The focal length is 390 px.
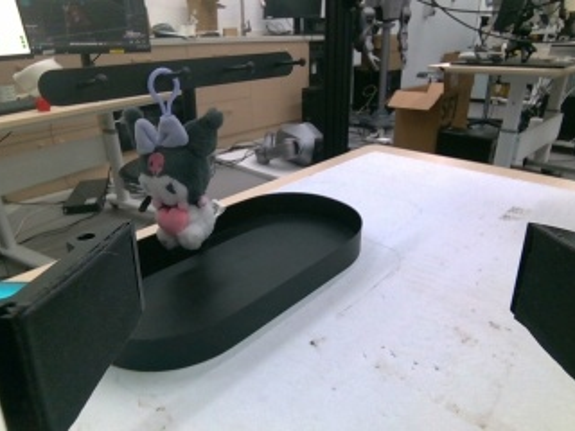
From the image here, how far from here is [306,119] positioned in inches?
140.37

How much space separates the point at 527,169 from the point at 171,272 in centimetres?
266.0

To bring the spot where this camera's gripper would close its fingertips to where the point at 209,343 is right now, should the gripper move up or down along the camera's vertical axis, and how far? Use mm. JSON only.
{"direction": "down", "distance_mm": 84}

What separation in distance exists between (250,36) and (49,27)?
6.158 feet

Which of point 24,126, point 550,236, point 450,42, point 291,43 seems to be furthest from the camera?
point 450,42

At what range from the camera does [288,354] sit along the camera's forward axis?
0.931 ft

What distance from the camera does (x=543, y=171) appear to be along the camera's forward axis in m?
2.43

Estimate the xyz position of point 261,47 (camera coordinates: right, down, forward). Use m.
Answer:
(-0.209, -1.354, 3.136)

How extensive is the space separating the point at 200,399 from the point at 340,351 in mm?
104

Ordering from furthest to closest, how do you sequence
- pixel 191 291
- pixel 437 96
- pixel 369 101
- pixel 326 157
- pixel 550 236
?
pixel 369 101 → pixel 437 96 → pixel 326 157 → pixel 191 291 → pixel 550 236

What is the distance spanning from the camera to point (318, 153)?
2.60m

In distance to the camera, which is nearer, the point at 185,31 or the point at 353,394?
the point at 353,394

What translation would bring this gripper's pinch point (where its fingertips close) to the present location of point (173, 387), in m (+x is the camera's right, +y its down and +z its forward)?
(-0.086, 0.107, 0.146)

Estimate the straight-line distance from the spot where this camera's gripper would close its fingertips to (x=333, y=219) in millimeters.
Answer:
363

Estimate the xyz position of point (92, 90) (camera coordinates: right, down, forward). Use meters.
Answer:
(-0.143, -0.092, 0.285)

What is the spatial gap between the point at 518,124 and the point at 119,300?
2.20m

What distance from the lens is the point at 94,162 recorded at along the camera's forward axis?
1884 mm

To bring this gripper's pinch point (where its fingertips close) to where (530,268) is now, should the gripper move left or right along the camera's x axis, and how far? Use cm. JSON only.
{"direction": "right", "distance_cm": 4.8}

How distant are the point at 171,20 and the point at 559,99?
268.1 cm

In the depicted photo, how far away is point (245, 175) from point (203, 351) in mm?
2323

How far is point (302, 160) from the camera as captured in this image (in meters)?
2.60

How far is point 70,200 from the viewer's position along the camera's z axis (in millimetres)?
2174

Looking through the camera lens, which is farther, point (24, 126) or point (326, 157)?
point (326, 157)

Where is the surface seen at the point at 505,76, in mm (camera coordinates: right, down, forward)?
(1052, -671, 1865)

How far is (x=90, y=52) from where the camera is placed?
5.505ft

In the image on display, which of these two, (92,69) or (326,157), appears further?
(326,157)

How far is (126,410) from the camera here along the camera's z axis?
24.4 centimetres
